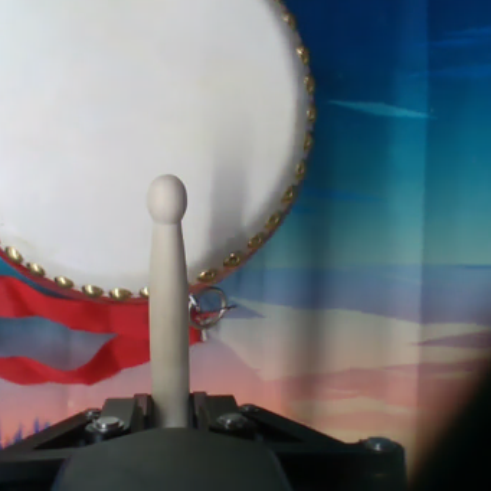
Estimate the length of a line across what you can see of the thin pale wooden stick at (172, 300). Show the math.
Real size ≈ 1.0 cm
Endpoints: (148, 301), (187, 300)
Size in pixels = √((187 − 148)² + (301 − 300)²) = 39 px
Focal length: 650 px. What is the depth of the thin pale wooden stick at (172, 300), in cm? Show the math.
Depth = focal length × real size ÷ size in pixels = 650 × 1.0 ÷ 39 = 16.7 cm
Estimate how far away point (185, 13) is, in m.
0.274
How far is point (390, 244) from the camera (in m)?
0.404
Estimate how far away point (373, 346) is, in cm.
40.6
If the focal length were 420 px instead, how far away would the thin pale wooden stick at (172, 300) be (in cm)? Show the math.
Depth = focal length × real size ÷ size in pixels = 420 × 1.0 ÷ 39 = 10.8 cm
